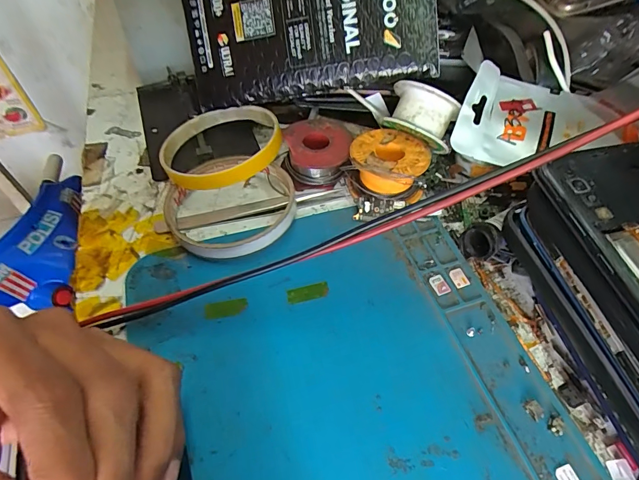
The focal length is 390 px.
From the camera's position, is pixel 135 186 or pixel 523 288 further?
pixel 135 186

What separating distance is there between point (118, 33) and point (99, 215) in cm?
20.3

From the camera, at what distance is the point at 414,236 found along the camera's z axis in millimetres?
253

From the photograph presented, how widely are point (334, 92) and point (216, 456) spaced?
0.241 metres

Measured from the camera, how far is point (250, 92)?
0.289 m

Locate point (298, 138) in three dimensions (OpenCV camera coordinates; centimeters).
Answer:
(-1.4, -7.1, 28.0)

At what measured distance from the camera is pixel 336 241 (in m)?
0.185

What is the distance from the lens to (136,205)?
0.275 m

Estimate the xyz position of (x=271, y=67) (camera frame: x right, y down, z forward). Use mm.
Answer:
(-33, -120, 282)

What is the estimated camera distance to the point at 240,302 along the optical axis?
0.224 metres

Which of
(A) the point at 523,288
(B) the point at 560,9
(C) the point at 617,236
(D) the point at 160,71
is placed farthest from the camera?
(D) the point at 160,71

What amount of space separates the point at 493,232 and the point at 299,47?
6.99 inches

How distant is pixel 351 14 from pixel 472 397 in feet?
0.792

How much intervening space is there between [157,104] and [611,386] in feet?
1.239

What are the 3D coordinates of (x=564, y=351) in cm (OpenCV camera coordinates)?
(13.3, 6.1, 20.3)

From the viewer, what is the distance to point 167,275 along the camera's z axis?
237mm

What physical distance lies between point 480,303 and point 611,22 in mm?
228

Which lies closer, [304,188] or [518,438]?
[518,438]

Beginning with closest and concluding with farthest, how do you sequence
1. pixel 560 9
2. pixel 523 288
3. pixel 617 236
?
pixel 617 236 → pixel 523 288 → pixel 560 9

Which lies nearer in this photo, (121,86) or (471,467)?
(471,467)

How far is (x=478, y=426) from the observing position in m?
0.179

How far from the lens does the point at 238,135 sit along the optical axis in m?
0.322

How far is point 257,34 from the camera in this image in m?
0.282
